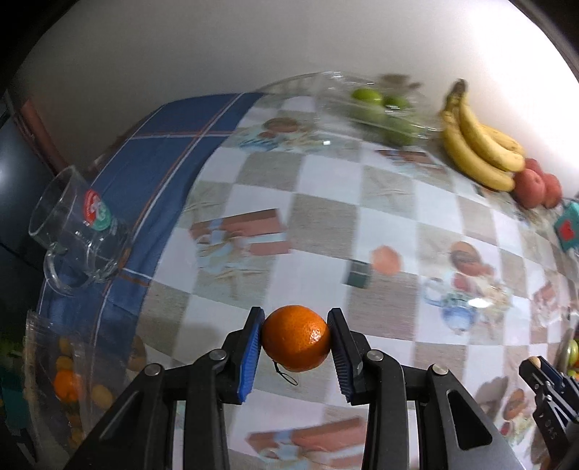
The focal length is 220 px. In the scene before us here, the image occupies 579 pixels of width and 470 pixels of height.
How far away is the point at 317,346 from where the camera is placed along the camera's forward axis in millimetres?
95

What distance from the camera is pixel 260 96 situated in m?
0.334

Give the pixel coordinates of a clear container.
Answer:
(47, 380)

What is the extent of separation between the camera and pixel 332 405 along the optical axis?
0.142 metres

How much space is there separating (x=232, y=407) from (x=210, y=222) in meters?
0.174

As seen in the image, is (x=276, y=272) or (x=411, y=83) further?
(x=411, y=83)

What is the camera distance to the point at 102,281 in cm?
18.5

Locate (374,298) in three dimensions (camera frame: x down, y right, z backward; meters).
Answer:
(0.037, 0.069, -0.178)

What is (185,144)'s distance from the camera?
27.8cm

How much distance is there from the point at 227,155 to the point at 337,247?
176mm

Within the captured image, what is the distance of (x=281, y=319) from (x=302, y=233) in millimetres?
116

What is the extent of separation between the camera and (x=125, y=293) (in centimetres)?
18.1

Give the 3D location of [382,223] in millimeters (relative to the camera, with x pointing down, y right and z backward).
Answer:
(-31, 89, -207)

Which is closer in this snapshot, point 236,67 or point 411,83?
point 411,83

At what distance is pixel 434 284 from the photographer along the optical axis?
18.0 centimetres

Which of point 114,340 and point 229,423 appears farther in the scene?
point 114,340

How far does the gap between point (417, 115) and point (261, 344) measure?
1.090 feet

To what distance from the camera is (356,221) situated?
208 millimetres

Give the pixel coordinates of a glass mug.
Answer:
(80, 231)
